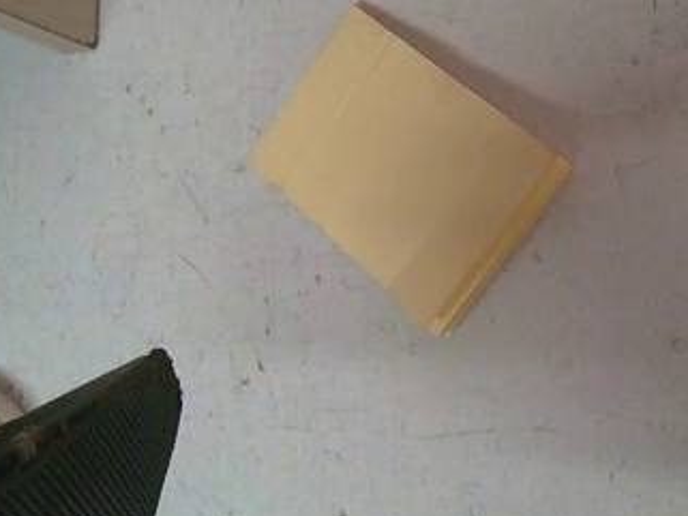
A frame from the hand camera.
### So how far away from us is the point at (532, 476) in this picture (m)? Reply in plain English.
0.192 m from the camera.

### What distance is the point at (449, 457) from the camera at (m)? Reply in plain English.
Looks like 0.203 m.

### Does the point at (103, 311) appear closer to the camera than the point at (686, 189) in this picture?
no

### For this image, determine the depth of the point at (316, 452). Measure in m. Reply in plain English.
Its depth is about 0.220 m.

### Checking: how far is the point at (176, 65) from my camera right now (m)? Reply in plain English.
Estimated at 0.253 m.

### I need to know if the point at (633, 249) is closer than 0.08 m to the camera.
no

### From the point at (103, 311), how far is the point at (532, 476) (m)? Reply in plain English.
It comes to 0.135 m.

